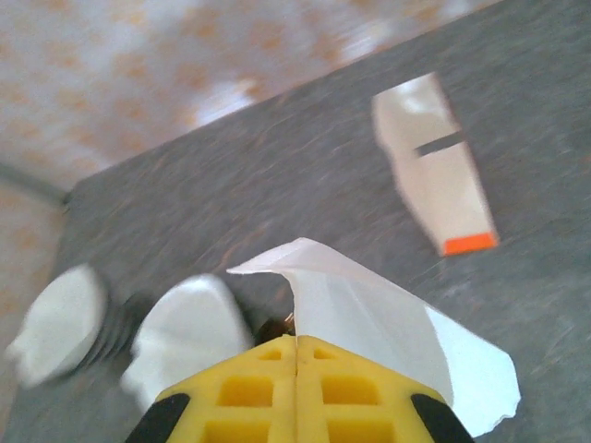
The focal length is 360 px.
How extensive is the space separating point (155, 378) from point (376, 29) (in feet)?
1.685

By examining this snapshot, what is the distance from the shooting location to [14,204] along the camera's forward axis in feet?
2.542

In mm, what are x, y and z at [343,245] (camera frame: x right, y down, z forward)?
(53, 34, 441)

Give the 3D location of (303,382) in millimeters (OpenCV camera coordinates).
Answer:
(1, 31, 67)

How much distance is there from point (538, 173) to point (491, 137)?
0.066 meters

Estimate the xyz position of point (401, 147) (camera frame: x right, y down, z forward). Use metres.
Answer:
(0.098, -0.069, 0.348)

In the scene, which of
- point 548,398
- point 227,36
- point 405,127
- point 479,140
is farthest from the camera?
point 227,36

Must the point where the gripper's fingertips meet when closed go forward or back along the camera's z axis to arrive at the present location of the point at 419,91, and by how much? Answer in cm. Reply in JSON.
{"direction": "forward", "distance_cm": 23.5}

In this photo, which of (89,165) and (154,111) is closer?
(154,111)

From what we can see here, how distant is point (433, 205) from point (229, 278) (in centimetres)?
28.5

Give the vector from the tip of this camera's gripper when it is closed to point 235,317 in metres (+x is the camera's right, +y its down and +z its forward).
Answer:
(-0.047, 0.037, 0.167)

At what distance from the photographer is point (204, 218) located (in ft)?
1.889

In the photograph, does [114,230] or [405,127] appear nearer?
[405,127]

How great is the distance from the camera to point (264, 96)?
2.040ft

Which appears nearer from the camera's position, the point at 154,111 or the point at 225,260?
the point at 225,260

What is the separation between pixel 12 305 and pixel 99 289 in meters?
0.557

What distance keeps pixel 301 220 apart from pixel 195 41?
30.7 cm

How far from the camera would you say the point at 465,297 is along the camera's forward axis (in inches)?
14.00

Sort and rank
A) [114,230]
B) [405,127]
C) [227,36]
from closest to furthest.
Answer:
1. [405,127]
2. [227,36]
3. [114,230]

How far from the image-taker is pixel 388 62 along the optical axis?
0.524 metres

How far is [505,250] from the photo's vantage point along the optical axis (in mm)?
355

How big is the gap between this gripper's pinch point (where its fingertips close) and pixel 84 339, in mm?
301

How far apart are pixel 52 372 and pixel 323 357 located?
0.342 meters

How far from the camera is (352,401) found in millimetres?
72

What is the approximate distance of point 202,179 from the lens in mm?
616

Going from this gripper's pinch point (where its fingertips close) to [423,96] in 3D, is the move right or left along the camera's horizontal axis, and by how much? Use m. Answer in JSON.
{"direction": "right", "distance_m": 0.115}

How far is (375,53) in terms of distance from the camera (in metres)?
0.545
